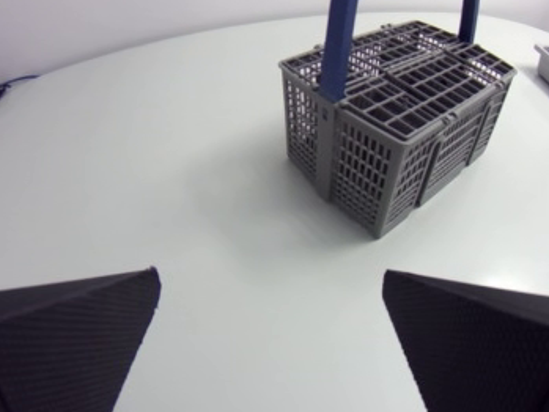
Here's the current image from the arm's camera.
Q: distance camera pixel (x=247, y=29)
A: 64.7 cm
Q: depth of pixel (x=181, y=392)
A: 23.9 cm
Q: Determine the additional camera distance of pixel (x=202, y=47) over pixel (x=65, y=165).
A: 18.7 cm
